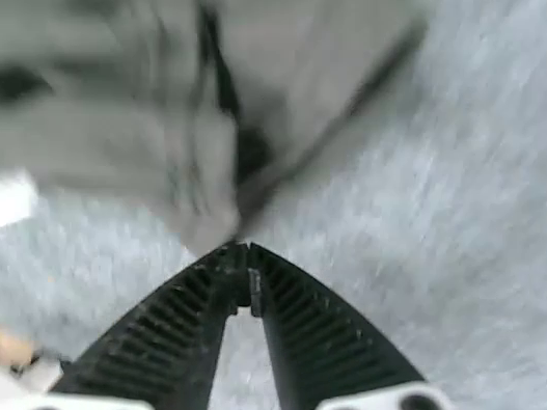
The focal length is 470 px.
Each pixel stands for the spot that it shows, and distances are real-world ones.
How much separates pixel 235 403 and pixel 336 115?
0.556 ft

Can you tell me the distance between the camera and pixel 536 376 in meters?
0.238

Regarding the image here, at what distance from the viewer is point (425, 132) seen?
0.182 m

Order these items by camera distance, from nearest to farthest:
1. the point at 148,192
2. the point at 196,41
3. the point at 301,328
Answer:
the point at 301,328, the point at 196,41, the point at 148,192

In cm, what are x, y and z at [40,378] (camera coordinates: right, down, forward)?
(-12.1, 9.0, 24.9)

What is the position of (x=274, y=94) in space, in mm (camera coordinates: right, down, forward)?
(0, -42, 177)

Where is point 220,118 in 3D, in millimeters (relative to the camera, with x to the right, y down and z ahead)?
(-21, -34, 183)

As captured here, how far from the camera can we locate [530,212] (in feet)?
0.640

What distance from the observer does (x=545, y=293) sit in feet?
0.703

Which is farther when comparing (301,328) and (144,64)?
(144,64)

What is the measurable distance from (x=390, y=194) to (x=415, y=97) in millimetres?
42

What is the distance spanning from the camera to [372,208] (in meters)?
0.199

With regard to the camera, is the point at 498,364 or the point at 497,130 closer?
the point at 497,130

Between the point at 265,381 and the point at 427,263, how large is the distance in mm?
107

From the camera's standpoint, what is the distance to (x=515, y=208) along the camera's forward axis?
194mm

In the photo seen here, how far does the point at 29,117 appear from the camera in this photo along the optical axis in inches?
7.46

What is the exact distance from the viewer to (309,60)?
170 mm

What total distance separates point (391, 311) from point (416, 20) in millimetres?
130

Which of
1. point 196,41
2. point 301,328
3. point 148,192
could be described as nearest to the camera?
point 301,328

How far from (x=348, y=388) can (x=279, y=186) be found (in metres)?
0.119

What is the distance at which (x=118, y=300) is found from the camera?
9.11 inches

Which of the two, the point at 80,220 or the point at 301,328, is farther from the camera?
the point at 80,220

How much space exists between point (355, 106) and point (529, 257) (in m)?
0.104
